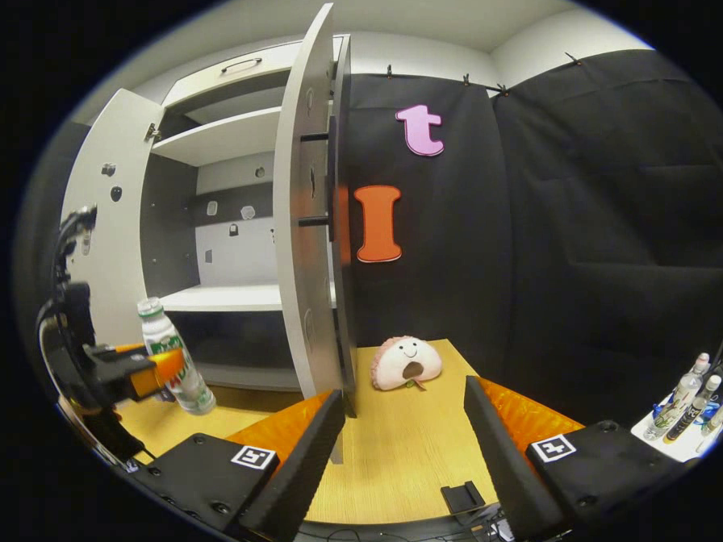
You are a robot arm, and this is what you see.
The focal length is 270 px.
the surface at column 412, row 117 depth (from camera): 34.4 inches
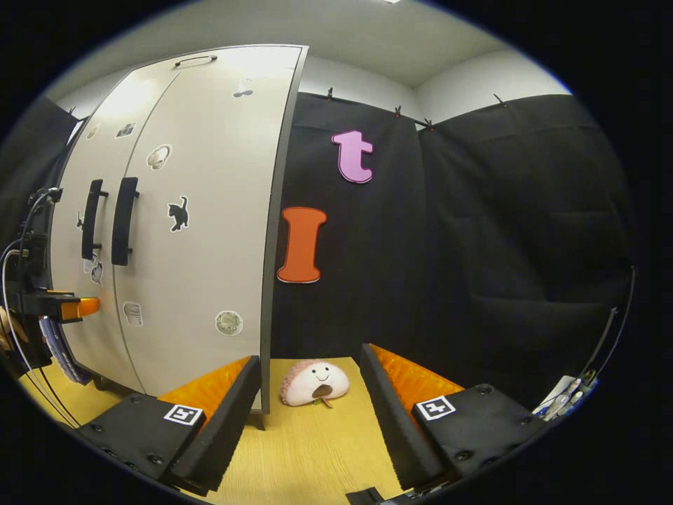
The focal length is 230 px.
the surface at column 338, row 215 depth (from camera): 34.9 inches
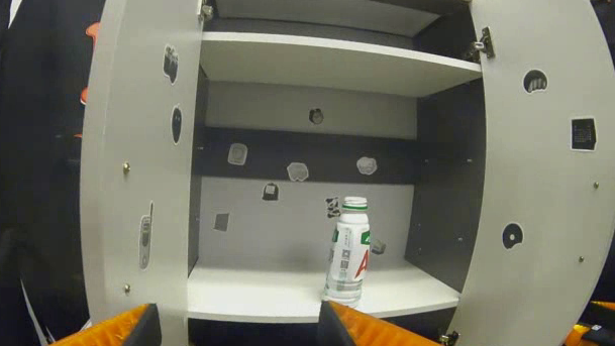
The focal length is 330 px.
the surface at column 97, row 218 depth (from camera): 5.9 inches
